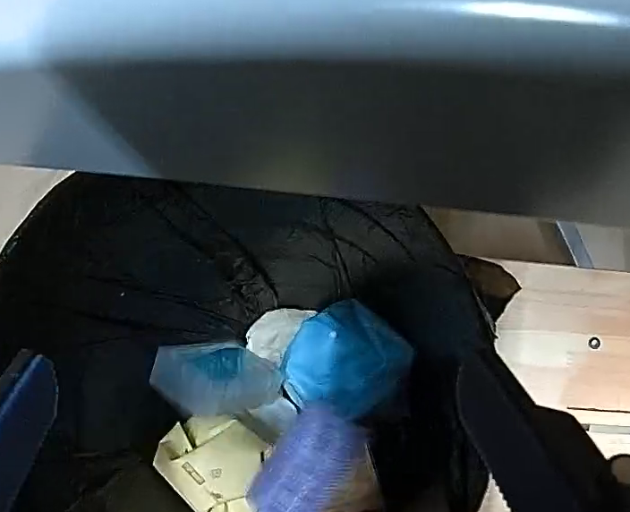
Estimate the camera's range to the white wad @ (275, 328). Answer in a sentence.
That's 38.2 cm.
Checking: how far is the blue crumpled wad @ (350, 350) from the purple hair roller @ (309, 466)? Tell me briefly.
Roughly 7.0 cm.
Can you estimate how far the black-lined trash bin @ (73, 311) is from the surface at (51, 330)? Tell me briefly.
Looks like 1.6 cm.
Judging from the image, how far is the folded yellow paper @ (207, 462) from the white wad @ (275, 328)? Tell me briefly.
10.9 cm or so.
